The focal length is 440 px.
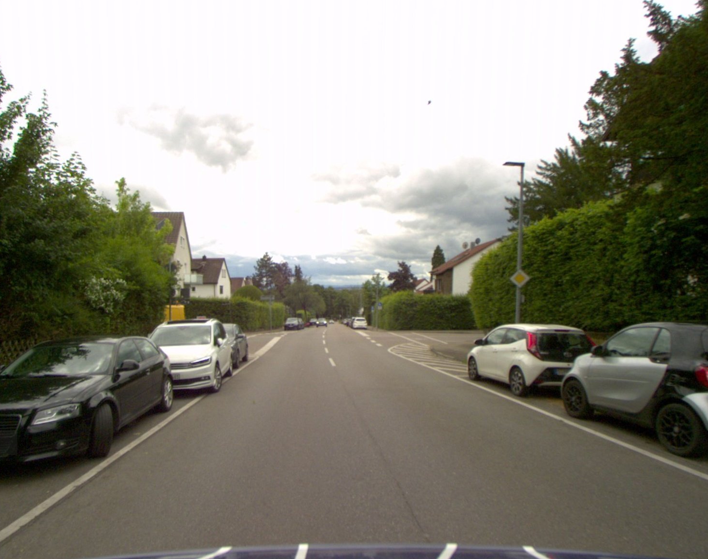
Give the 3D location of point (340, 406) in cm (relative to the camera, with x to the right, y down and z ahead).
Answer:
(-28, 240, 806)

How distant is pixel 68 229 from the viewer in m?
8.80

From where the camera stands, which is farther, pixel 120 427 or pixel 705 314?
pixel 705 314

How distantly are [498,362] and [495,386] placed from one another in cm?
147

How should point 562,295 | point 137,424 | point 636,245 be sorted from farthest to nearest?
point 562,295
point 636,245
point 137,424

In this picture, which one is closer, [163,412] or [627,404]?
[627,404]

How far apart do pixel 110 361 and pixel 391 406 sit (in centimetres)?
499

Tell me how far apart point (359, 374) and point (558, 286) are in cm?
744

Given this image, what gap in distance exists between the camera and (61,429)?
4223 mm

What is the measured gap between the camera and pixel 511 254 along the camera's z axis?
18.4 metres

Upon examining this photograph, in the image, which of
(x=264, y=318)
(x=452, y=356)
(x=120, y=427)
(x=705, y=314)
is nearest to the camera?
(x=120, y=427)

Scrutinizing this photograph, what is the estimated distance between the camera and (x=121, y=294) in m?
13.2

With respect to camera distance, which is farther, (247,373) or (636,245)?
(247,373)

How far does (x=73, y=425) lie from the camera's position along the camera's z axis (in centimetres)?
427

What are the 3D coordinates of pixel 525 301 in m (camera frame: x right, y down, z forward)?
(6.41, 0.92, 17.59)

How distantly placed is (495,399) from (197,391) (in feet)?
20.1

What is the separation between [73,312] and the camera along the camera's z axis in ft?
35.1

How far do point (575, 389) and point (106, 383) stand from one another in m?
7.30

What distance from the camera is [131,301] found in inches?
553

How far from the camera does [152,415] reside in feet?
21.5

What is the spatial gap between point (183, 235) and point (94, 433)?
43.9m

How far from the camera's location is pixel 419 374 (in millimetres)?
13138

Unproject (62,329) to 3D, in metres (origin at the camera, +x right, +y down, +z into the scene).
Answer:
(-7.33, 1.22, 10.15)
